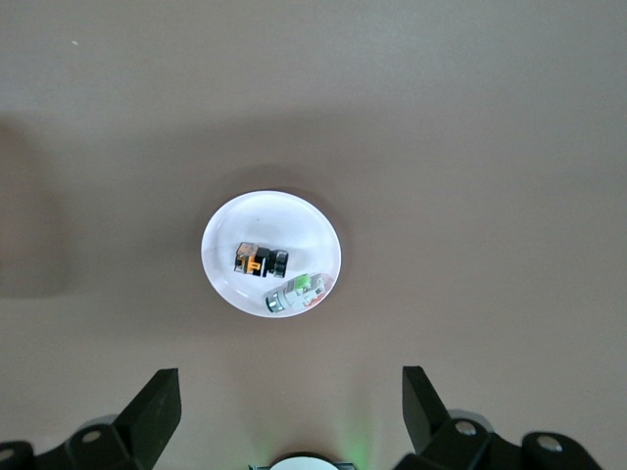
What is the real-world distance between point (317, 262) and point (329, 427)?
0.31 m

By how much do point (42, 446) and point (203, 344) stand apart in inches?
15.44

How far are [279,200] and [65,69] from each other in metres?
0.29

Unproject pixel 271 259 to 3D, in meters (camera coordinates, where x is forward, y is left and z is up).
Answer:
(0.491, 0.056, -0.030)

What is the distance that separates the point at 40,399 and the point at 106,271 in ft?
0.97

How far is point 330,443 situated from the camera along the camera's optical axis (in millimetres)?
650

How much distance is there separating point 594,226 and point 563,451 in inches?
19.77

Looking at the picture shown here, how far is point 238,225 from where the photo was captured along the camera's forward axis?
500 mm

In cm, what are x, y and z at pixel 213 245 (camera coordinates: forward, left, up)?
(50.5, 13.6, -1.2)

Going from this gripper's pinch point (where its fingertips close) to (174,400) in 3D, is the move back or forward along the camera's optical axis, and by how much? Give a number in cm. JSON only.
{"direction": "back", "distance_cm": 1.8}

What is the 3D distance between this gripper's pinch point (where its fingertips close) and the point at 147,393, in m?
0.06

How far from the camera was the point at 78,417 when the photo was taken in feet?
2.12

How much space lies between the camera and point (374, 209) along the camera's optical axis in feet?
1.60

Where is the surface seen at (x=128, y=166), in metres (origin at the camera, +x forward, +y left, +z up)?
(0.476, 0.236, 0.088)

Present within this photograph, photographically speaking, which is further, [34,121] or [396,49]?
[34,121]

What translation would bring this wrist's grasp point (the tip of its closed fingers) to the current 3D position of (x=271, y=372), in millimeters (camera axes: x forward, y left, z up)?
(431, 58, -154)

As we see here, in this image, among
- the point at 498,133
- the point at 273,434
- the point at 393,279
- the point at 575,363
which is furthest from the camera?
the point at 273,434

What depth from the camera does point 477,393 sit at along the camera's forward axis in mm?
599

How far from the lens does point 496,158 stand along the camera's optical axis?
1.501 feet

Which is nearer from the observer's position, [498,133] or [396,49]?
[396,49]

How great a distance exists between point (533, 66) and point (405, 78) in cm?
14.2

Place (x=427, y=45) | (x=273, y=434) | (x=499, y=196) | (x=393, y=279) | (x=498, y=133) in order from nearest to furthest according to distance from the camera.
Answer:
(x=427, y=45) < (x=498, y=133) < (x=499, y=196) < (x=393, y=279) < (x=273, y=434)

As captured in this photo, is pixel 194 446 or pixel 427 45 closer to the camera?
pixel 427 45

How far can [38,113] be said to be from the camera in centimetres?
45.4

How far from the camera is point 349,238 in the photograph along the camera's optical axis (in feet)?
1.66

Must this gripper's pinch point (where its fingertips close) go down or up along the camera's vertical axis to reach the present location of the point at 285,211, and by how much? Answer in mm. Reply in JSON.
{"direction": "up", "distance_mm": 91}

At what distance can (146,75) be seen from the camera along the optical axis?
0.43 metres
